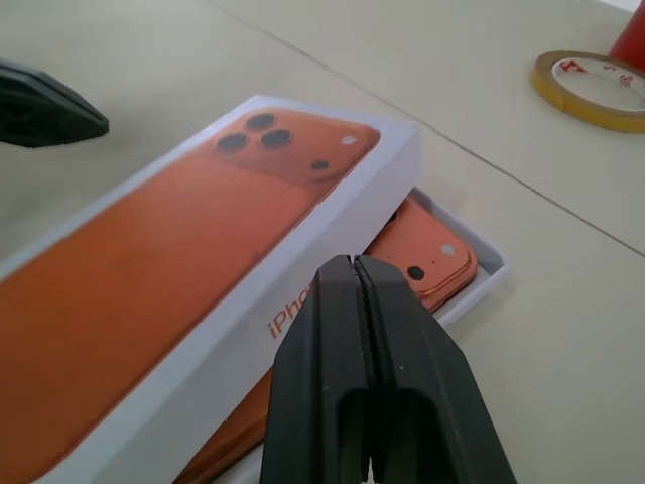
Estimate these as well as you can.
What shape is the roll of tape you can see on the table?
The roll of tape is ring-shaped, with an open center.
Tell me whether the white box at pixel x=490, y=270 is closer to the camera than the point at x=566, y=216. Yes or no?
yes
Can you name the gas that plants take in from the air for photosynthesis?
Carbon dioxide
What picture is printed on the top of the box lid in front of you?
It shows the back of an orange phone with its cameras.
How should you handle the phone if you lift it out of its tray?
Grip it gently by its side edges and avoid pressing on the camera lenses or the screen.
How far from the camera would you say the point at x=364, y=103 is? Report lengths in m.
roughly 0.285 meters
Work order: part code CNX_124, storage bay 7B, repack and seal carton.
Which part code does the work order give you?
The work order gives the part code CNX_124.
